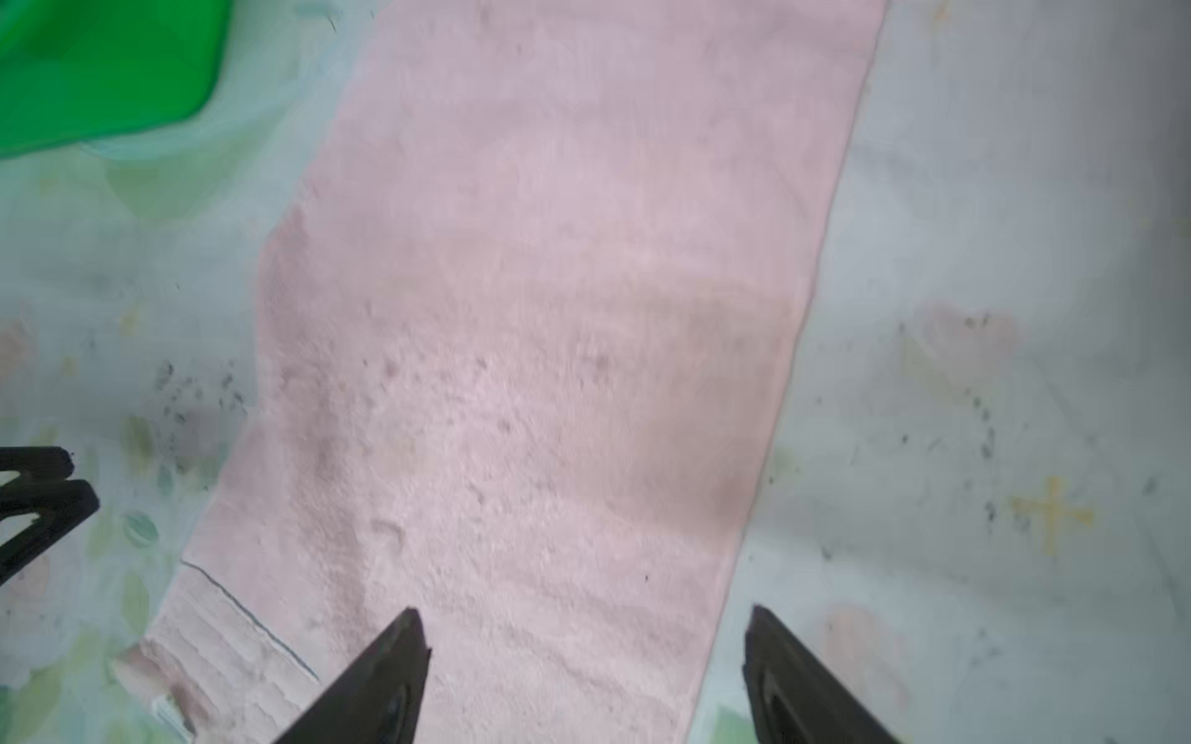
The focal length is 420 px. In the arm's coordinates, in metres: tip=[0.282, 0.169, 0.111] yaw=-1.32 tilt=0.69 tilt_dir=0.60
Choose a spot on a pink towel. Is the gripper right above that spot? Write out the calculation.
Pink towel: at (548, 323)
Where the gripper would land: (639, 551)
Offset right in the image ≈ -0.045 m
Offset up in the image ≈ 0.106 m
Image right, in the arm's axes = (cos(yaw), sin(yaw)) = (cos(-1.32), sin(-1.32)) = (0.248, -0.969)
Image up, in the arm's axes = (-sin(yaw), cos(yaw)) = (0.969, 0.248)
Move = offset right × image right + offset up × image up = -0.045 × (0.248, -0.969) + 0.106 × (0.969, 0.248) = (0.092, 0.070) m
Target = tip + move = (0.282, 0.169) + (0.092, 0.070) = (0.374, 0.239) m
Length of the move = √(0.092² + 0.070²) = 0.116 m
Lined up (within 0.02 m)? 0.116 ≥ 0.02, so no
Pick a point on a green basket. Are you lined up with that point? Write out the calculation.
Green basket: at (97, 64)
Where the gripper would land: (639, 551)
Offset right in the image ≈ -0.324 m
Offset up in the image ≈ 0.272 m
Image right, in the arm's axes = (cos(yaw), sin(yaw)) = (cos(-1.32), sin(-1.32)) = (0.248, -0.969)
Image up, in the arm's axes = (-sin(yaw), cos(yaw)) = (0.969, 0.248)
Move = offset right × image right + offset up × image up = -0.324 × (0.248, -0.969) + 0.272 × (0.969, 0.248) = (0.183, 0.381) m
Target = tip + move = (0.282, 0.169) + (0.183, 0.381) = (0.465, 0.550) m
Length of the move = √(0.183² + 0.381²) = 0.423 m
Lined up (within 0.02 m)? 0.423 ≥ 0.02, so no
